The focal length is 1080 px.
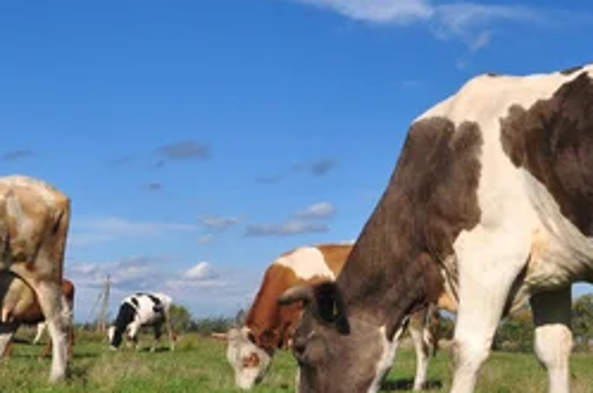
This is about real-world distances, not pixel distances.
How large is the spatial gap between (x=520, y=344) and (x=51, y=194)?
34198 millimetres

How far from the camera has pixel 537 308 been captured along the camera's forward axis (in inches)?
428

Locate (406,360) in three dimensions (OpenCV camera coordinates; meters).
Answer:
(2.84, 4.25, 28.16)

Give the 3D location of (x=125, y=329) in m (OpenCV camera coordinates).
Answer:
(-5.98, 4.65, 38.08)

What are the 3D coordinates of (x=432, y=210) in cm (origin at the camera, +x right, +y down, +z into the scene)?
(129, 13, 1022)

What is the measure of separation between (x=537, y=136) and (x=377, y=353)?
261 cm

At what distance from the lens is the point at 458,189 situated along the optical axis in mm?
10031

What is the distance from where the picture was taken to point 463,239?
994 centimetres

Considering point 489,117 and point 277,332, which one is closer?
point 489,117

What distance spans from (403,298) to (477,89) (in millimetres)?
2166

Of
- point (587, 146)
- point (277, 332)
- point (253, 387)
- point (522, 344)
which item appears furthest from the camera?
point (522, 344)

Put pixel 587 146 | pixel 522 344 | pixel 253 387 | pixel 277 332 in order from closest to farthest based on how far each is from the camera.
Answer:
pixel 587 146, pixel 253 387, pixel 277 332, pixel 522 344

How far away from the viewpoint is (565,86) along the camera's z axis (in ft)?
32.3

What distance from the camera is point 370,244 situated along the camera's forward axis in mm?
10712

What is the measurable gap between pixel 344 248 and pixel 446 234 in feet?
40.6

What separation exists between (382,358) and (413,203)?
1.53m

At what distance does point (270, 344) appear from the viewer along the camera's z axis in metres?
21.4

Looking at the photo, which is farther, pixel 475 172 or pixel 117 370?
pixel 117 370

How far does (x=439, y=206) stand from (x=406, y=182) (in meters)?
0.55

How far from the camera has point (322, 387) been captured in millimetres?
10537

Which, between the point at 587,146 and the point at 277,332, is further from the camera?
the point at 277,332

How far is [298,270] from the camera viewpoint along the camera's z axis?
22280mm

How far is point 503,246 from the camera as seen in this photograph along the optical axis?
9702 mm
